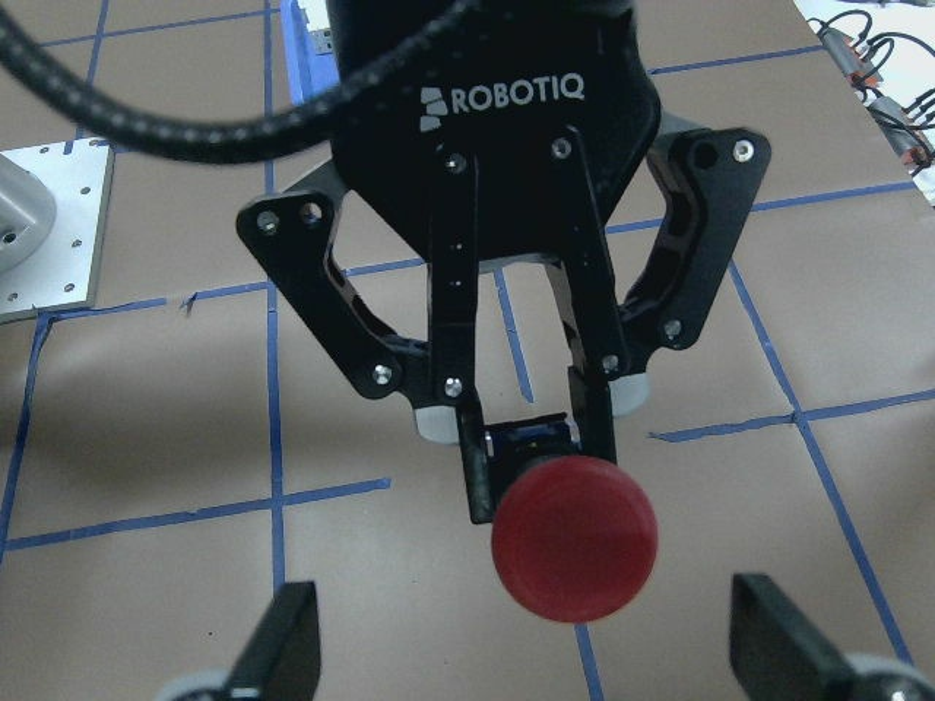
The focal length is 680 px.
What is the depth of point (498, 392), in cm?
64.4
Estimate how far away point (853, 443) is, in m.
0.60
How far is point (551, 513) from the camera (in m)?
0.16
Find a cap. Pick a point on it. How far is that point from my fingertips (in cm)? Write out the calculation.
Where the fingertips would meet: pixel (520, 595), depth ≈ 16.0 cm
Cap: pixel (573, 538), depth ≈ 16.3 cm
Ahead = object depth − fingertip depth = 16.3 − 16.0 = 0.3 cm
Right of the fingertips ≈ 1.3 cm
Down from the fingertips ≈ -1.3 cm
Distance = √(ahead² + right² + down²) = √(0.3² + 1.3² + (-1.3)²) = 1.9 cm
